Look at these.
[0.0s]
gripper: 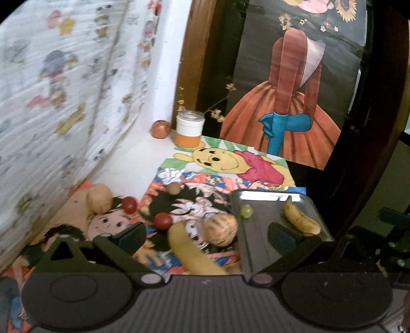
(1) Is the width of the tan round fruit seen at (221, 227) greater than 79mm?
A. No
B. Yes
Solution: A
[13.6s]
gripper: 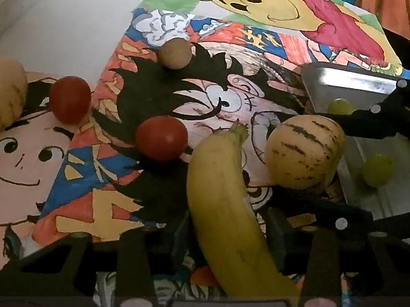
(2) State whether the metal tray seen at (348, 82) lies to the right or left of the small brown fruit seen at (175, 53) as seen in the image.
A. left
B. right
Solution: B
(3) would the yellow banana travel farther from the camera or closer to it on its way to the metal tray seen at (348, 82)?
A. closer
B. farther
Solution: B
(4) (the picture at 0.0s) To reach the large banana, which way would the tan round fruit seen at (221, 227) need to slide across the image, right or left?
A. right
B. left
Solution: A
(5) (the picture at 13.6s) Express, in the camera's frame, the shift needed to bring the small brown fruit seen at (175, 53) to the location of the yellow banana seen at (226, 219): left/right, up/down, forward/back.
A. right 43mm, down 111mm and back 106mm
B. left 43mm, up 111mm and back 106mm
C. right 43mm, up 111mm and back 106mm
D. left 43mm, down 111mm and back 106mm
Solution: A
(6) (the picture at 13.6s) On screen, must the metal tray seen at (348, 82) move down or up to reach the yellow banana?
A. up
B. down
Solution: B
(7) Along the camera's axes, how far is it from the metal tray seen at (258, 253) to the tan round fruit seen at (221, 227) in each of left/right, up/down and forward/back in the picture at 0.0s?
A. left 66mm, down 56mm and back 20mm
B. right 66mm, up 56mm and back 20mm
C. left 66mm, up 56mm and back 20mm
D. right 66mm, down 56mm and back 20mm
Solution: C
